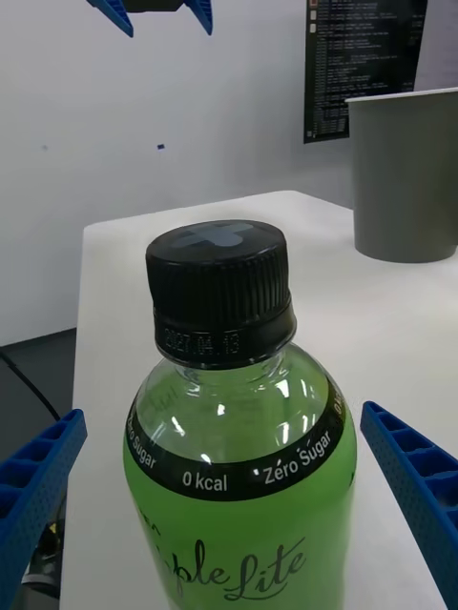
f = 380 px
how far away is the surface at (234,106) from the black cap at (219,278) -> 193.1 centimeters.
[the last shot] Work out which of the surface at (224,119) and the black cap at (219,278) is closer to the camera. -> The black cap at (219,278).
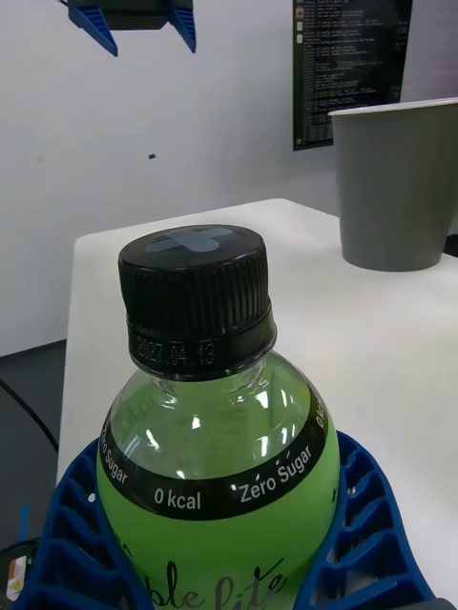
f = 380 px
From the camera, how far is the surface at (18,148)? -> 151.6 centimeters.
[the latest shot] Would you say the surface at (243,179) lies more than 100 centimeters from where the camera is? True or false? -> True.
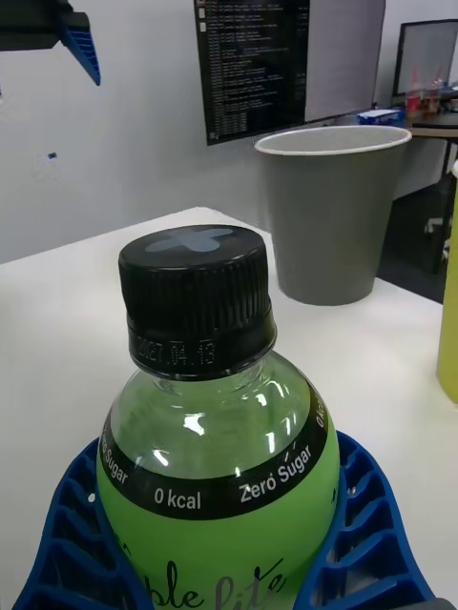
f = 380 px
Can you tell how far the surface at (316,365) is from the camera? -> 46.5 centimeters.
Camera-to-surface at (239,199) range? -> 216.3 centimeters.
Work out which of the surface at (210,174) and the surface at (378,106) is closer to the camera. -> The surface at (210,174).
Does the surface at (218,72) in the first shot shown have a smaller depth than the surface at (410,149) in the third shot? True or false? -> True.
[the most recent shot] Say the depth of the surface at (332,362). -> 46.5 centimeters.
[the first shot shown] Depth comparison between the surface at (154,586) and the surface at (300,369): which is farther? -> The surface at (154,586).
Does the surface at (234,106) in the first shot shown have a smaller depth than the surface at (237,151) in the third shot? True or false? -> True.
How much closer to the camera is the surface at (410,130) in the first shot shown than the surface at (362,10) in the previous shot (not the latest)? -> 101.4 centimeters.
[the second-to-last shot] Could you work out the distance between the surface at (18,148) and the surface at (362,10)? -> 149.4 centimeters.
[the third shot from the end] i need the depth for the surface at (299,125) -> 189.9 centimeters.
